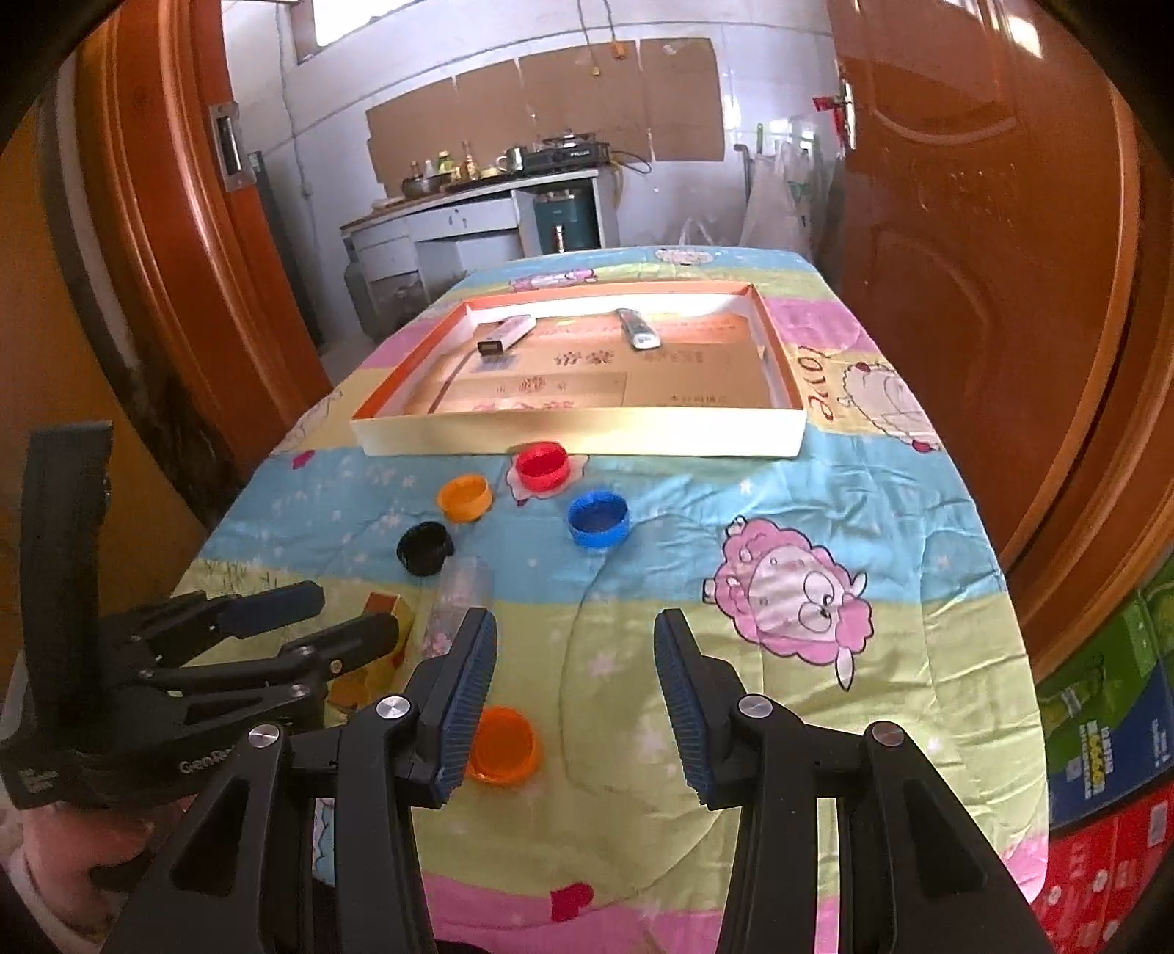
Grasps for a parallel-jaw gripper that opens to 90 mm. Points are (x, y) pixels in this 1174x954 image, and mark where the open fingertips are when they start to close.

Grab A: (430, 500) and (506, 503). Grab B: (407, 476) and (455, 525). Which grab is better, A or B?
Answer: A

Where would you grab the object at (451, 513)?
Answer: [[425, 520], [507, 484]]

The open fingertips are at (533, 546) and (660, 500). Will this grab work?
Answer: Yes

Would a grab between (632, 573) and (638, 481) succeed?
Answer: No

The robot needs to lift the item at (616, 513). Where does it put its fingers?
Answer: [[548, 532], [651, 516]]

